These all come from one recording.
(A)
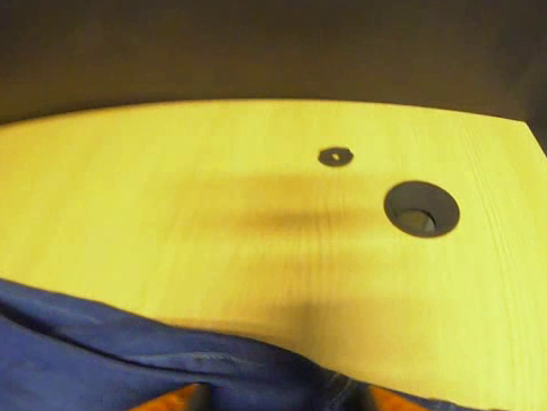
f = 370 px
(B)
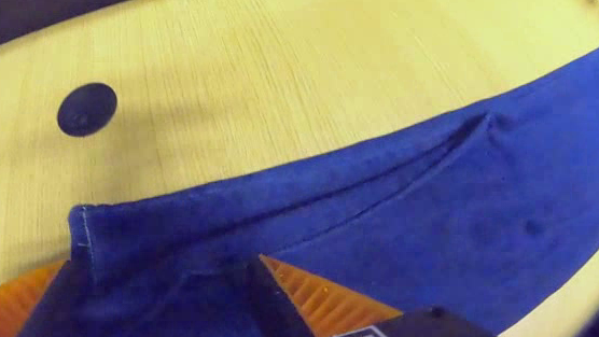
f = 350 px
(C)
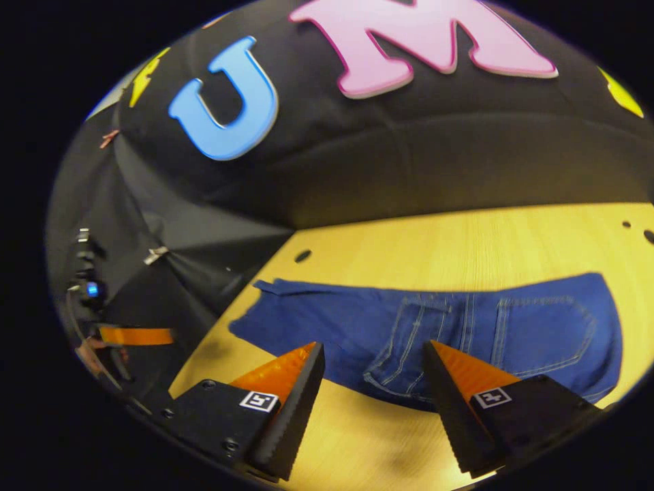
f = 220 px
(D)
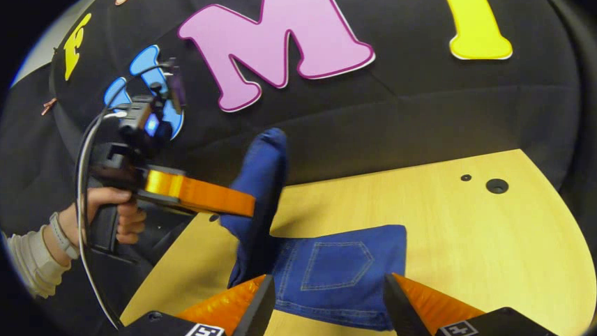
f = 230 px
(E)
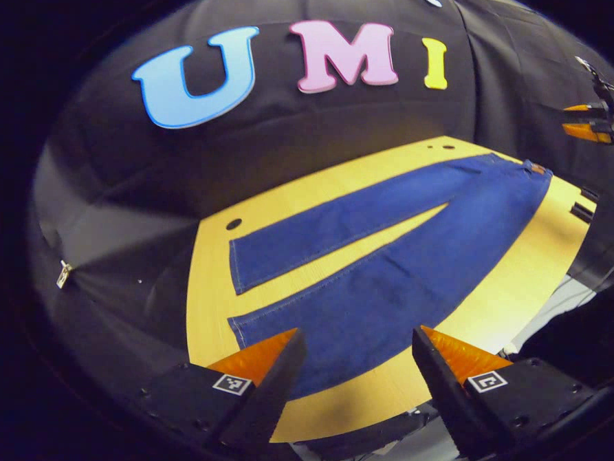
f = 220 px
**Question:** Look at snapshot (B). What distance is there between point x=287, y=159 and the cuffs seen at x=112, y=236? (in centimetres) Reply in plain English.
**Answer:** Looks like 12.6 centimetres.

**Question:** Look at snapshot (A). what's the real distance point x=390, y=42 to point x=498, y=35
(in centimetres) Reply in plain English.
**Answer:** 9.7 centimetres or so.

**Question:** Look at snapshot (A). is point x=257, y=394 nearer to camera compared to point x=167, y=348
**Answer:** Yes

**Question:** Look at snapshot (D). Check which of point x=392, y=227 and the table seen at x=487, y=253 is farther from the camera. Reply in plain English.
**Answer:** I'd go with point x=392, y=227.

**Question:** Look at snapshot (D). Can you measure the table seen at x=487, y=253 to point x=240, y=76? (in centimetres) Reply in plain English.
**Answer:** Roughly 60.9 centimetres in a straight line.

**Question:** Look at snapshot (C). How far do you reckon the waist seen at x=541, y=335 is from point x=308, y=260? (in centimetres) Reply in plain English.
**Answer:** About 55.3 centimetres, straight-line.

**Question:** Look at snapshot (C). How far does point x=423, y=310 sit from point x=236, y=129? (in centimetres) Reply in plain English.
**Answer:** Somewhere around 52.9 centimetres.

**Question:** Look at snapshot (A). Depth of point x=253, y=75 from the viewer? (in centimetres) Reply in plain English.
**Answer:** About 31.9 centimetres.

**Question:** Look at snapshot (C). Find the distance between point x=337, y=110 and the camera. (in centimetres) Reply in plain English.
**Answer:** The camera is 30.3 centimetres from point x=337, y=110.

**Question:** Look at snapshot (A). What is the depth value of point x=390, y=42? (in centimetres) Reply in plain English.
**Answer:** 26.5 centimetres or so.

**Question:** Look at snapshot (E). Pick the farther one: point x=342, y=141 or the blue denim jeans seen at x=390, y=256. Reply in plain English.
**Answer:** It would be point x=342, y=141.

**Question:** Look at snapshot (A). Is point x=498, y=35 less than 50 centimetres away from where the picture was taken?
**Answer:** Yes

